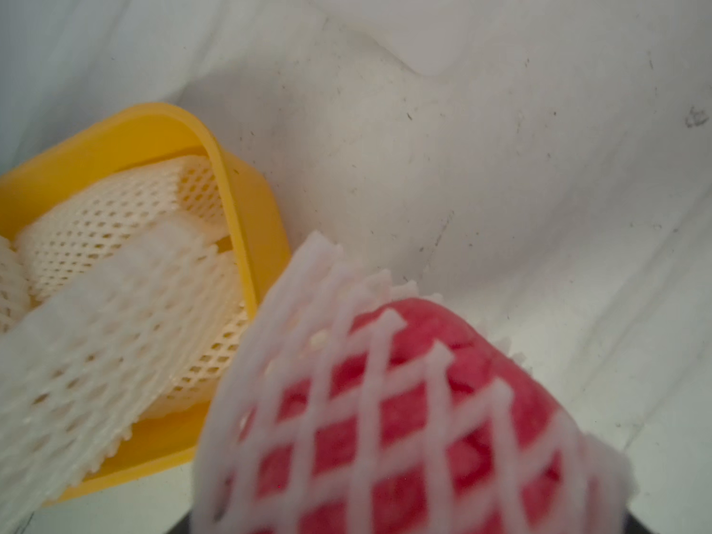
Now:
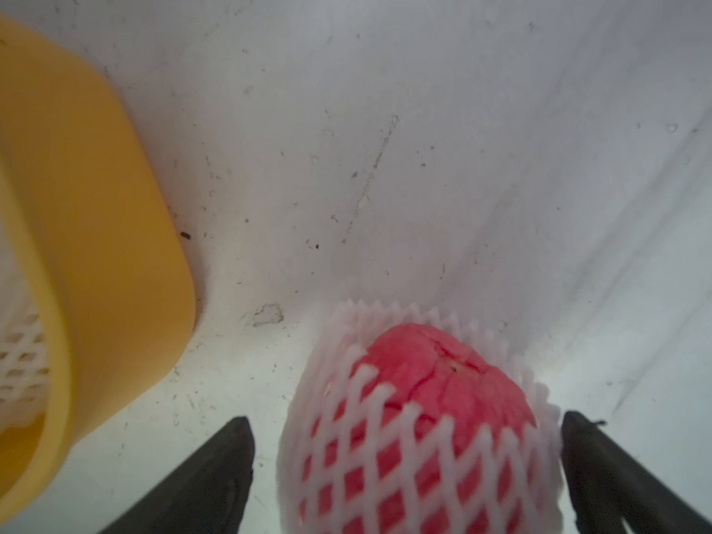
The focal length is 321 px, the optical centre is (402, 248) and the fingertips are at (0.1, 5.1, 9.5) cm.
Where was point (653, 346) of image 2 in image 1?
[654, 397]
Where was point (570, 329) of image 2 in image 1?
[584, 376]
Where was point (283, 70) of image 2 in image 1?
[378, 178]
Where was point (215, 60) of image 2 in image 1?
[334, 171]
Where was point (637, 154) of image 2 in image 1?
[631, 245]
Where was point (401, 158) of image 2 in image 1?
[454, 239]
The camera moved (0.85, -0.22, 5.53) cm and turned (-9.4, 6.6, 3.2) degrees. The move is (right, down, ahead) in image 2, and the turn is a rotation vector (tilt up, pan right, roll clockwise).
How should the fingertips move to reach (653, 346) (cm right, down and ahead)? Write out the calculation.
Match in image 1: (654, 397)
Lens distortion: small
With the camera's turn undone = (654, 397) rotated by (9.4, -6.6, -3.2) degrees = (593, 317)
Disparity in x = 593 - 653 = -60 px
Pixels from centre = 593 - 402 = 191 px
Depth = (focal length * move right - pixels from centre * move ahead) / disparity = (321 * 0.85 - 191 * 5.53) / (-60) = (272.85 - 1056.23) / (-60) = -783.38 / (-60) = 13.1 cm
Right of the camera: about 10.3 cm
Down from the camera: about 3.7 cm
Offset = (right, down, depth) - fingertips = (10.3, 3.7, 13.1) - (0.1, 5.1, 9.5) = (10.2, -1.4, 3.6) cm
Is that point where the fingertips would close? no
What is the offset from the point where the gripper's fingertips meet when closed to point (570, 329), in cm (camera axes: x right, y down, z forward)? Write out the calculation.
Match in image 1: (584, 376)
Lens distortion: small
With the camera's turn undone = (584, 376) rotated by (9.4, -6.6, -3.2) degrees = (536, 305)
Disparity in x = 536 - 570 = -34 px
Pixels from centre = 536 - 402 = 134 px
Depth = (focal length * move right - pixels from centre * move ahead) / disparity = (321 * 0.85 - 134 * 5.53) / (-34) = (272.85 - 741.02) / (-34) = -468.17 / (-34) = 13.8 cm
Right of the camera: about 7.3 cm
Down from the camera: about 3.2 cm
Offset = (right, down, depth) - fingertips = (7.3, 3.2, 13.8) - (0.1, 5.1, 9.5) = (7.2, -1.9, 4.3) cm
Is that point where the fingertips would close? no
